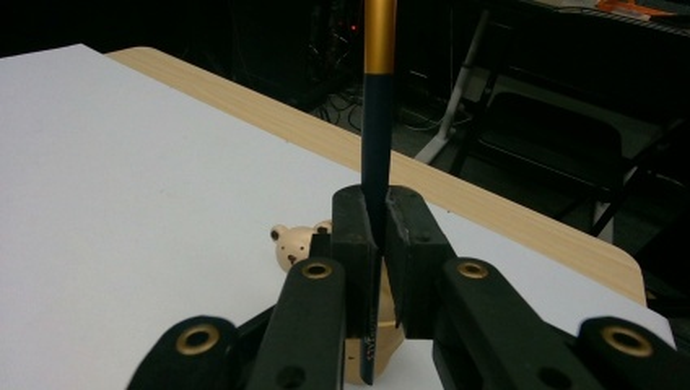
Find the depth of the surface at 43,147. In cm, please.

35 centimetres

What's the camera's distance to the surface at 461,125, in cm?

180 centimetres

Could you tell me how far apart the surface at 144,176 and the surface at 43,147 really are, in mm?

114 millimetres

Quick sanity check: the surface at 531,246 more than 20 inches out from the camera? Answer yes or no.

no

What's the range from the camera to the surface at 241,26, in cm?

147 centimetres

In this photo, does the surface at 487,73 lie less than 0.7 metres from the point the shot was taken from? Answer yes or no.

no

